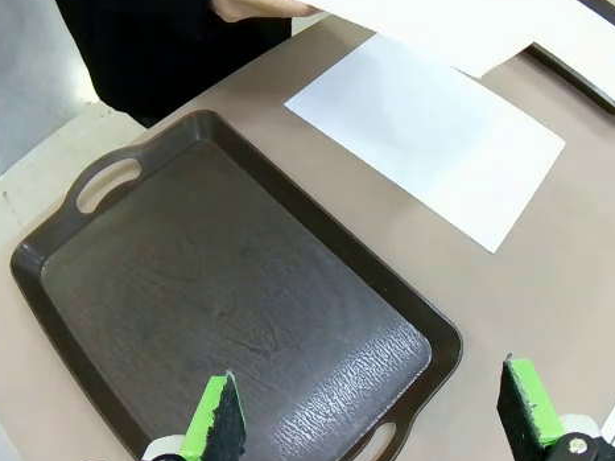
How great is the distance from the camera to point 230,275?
46.3cm

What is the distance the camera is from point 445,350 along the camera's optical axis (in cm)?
41.7

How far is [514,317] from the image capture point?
17.69 inches

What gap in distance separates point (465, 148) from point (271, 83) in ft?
0.835

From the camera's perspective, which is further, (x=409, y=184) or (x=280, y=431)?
(x=409, y=184)

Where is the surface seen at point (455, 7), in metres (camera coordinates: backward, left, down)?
(-0.412, -0.141, -0.217)

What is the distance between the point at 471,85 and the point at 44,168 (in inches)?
62.25

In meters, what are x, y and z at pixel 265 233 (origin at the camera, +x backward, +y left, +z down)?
(-0.484, 0.042, 0.003)

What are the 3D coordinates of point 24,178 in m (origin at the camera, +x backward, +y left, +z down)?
(-1.584, 1.076, -0.192)

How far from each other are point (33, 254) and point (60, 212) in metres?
0.055

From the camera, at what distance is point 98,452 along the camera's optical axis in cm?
38.6

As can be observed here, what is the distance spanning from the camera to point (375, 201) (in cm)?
50.9

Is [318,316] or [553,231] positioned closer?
[318,316]

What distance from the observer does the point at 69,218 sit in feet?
1.561

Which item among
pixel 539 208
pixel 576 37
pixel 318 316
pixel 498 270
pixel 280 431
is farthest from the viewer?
pixel 576 37

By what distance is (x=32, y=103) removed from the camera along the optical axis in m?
1.754

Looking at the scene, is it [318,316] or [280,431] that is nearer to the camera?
[280,431]

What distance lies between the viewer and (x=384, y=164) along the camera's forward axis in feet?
1.742

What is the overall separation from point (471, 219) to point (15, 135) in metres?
1.859

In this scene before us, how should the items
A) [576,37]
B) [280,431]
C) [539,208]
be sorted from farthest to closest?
[576,37] → [539,208] → [280,431]

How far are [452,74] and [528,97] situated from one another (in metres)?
0.112

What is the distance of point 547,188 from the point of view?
521 millimetres

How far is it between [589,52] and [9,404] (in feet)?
3.018
